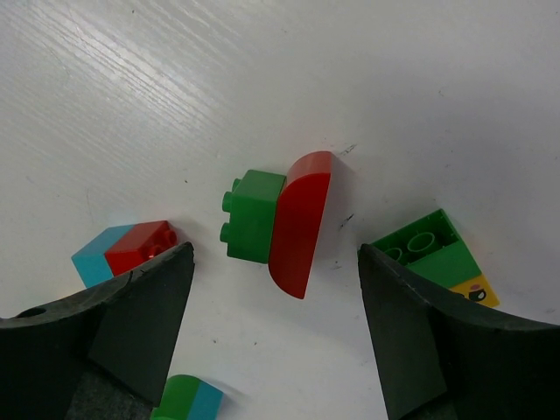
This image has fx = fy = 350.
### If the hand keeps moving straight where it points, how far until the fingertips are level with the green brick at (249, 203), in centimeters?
1.1

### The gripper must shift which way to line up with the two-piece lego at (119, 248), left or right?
left

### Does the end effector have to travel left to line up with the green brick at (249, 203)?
yes

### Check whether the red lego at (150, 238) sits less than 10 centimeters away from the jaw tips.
yes

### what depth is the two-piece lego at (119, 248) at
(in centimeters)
16.7

